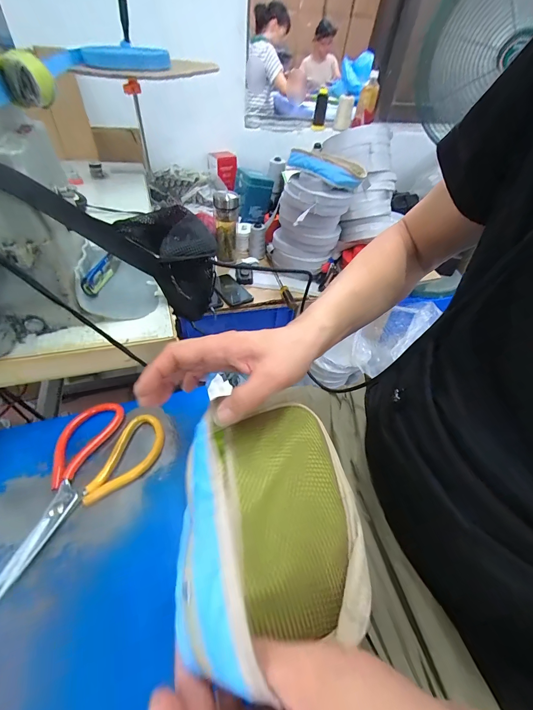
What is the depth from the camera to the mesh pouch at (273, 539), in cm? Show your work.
Edge pixels: (277, 405), (277, 709)
Actual span parallel to the image plane ≈ 24.8 cm
Span in the image = 709 − 405 = 304 px
Focal length ≈ 300 px
Distance from the camera = focal length × actual span / span in the image = 300 × 24.8 / 304 = 24.5 cm
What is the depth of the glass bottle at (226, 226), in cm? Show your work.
Edge pixels: (226, 190), (226, 262)
Actual span parallel to the image plane ≈ 22.7 cm
Span in the image = 262 − 190 = 72 px
Distance from the camera = focal length × actual span / span in the image = 300 × 22.7 / 72 = 94.6 cm
